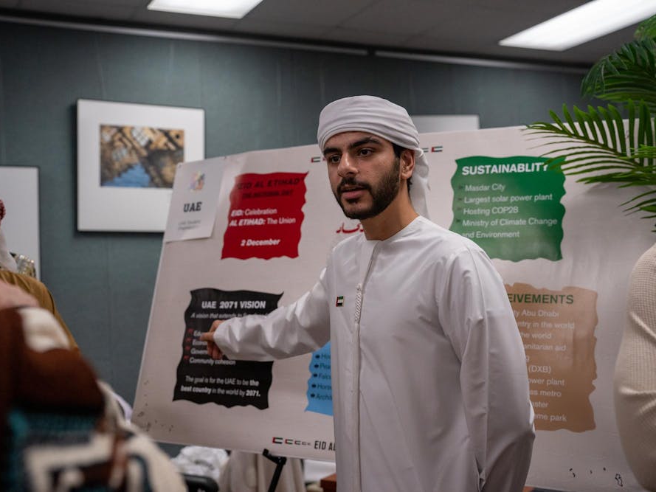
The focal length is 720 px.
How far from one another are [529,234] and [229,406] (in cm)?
123

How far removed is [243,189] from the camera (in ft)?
9.40

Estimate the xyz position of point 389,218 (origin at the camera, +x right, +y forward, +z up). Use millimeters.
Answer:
(174, 2021, 77)

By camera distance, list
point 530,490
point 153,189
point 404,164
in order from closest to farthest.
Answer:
point 404,164, point 530,490, point 153,189

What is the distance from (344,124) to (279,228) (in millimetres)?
828

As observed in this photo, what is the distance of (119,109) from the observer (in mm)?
4713

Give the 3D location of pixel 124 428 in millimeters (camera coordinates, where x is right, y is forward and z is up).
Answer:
(-233, 820, -209)

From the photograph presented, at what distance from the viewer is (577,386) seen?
221cm

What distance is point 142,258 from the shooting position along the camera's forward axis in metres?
4.84

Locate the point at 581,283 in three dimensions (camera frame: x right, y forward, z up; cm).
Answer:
(79, 225, -12)

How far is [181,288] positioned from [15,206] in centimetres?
207

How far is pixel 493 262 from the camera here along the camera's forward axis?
239cm

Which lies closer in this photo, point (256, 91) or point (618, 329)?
point (618, 329)

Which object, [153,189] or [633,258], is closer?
[633,258]

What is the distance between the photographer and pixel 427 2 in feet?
15.0

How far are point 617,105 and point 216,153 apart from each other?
3402 millimetres

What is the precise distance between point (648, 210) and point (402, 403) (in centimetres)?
93

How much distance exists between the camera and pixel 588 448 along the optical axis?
2.16 m

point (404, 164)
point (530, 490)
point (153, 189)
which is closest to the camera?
point (404, 164)

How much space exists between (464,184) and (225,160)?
40.1 inches

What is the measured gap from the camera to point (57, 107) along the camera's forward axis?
460 centimetres

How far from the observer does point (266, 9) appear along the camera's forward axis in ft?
15.1

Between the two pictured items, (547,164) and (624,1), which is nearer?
(547,164)
